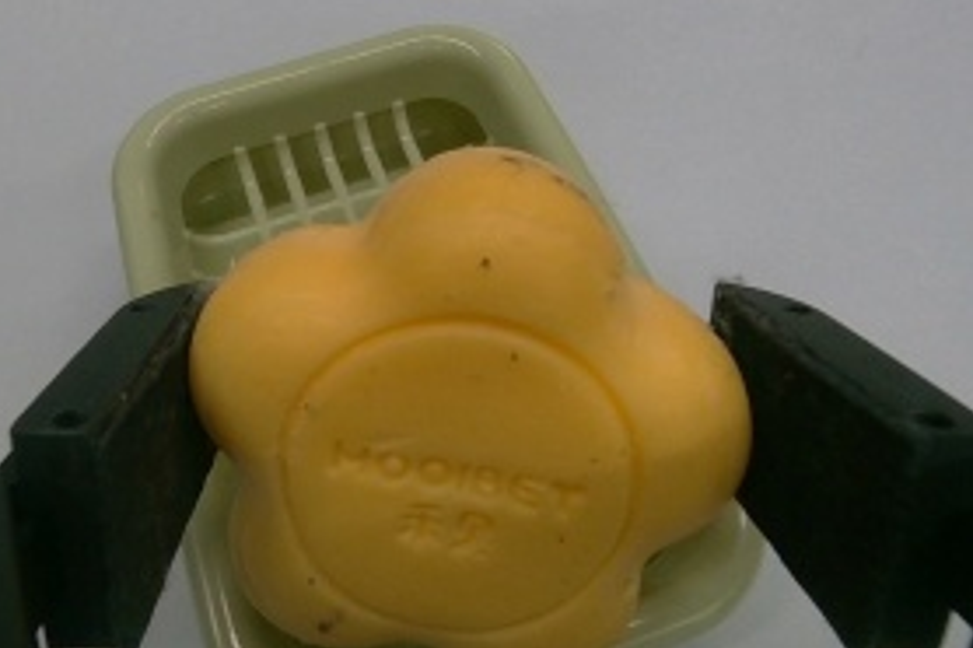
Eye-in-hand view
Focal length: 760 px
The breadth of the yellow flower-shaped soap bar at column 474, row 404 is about 0.053 m.
